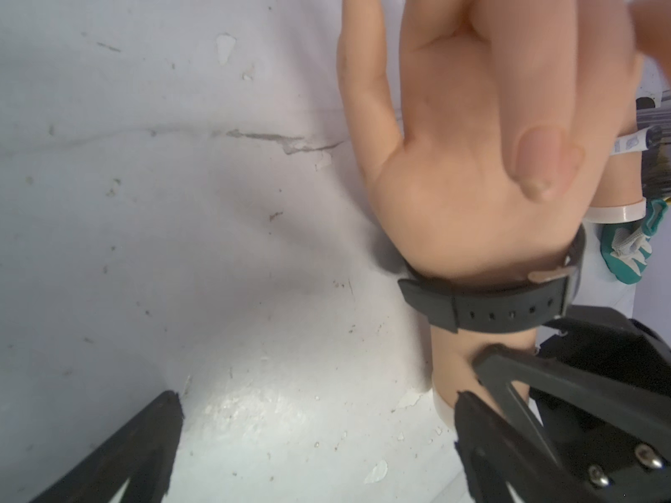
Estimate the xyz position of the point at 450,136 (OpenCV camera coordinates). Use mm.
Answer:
(39, -38, 100)

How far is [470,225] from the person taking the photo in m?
0.110

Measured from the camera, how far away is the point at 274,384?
12.3cm

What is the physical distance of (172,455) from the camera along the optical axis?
88 millimetres

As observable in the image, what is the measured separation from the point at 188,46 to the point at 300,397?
140 millimetres

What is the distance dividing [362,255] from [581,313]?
125mm

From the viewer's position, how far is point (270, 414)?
0.122 m

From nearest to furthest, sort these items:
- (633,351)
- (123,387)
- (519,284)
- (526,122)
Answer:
(526,122), (123,387), (519,284), (633,351)

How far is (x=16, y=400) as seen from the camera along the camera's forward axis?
0.247 feet

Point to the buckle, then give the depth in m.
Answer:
(552, 275), 0.112 m

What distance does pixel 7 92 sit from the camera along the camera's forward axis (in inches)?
2.78

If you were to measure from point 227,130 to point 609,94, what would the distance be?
120mm

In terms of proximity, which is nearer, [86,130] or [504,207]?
[86,130]

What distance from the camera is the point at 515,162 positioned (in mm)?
73

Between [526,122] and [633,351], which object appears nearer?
[526,122]

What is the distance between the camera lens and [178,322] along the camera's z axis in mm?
99

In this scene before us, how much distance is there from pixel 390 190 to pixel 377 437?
132 mm

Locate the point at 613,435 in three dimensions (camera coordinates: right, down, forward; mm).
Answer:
(120, 75, 130)
